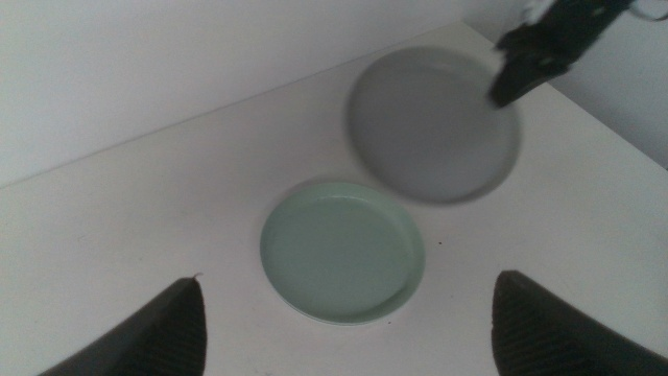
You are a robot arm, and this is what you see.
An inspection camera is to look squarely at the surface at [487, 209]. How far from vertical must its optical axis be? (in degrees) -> 0°.
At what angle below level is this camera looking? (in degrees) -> 51°.
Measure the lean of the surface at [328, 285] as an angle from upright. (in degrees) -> 90°.
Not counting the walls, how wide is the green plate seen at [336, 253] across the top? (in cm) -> 16.9 cm.
